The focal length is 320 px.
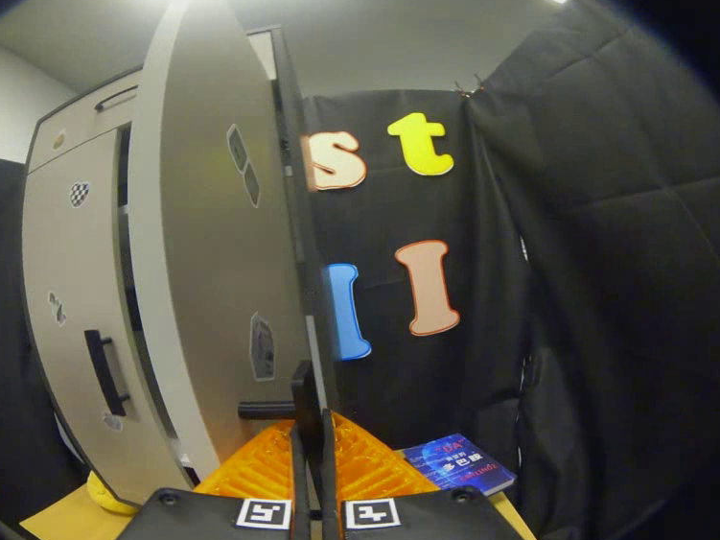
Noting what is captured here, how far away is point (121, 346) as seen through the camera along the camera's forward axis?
0.299 metres

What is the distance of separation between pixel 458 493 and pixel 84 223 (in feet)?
1.615

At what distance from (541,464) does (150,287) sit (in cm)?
115.2

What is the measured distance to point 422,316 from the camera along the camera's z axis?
36.51 inches

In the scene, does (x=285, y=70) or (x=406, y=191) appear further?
(x=406, y=191)

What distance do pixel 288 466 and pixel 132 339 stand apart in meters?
0.356

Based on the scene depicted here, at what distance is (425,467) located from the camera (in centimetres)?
56.5

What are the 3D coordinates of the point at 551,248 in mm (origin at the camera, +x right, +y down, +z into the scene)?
(541, -72, 739)

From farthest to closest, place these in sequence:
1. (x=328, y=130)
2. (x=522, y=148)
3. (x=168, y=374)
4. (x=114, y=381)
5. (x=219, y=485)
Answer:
(x=328, y=130) → (x=522, y=148) → (x=114, y=381) → (x=168, y=374) → (x=219, y=485)

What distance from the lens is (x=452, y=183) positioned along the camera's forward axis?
0.976 meters

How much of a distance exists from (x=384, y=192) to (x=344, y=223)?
0.581 feet

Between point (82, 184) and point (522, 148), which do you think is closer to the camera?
point (82, 184)

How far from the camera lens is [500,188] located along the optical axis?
93.2 cm

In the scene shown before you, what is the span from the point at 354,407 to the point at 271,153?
865 mm

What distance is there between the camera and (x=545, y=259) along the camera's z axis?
2.535 feet

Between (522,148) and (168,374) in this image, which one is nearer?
(168,374)

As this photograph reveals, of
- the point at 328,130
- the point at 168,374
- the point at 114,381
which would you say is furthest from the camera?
the point at 328,130

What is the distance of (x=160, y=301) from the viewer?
0.285 feet

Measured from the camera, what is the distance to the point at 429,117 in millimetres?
992

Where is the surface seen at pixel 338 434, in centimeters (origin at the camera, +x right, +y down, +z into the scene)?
(-0.6, 7.3, 10.5)

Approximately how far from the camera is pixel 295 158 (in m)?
0.312

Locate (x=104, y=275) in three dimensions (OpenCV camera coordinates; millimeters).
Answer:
(-329, 4, 296)

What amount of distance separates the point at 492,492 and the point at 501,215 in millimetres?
883
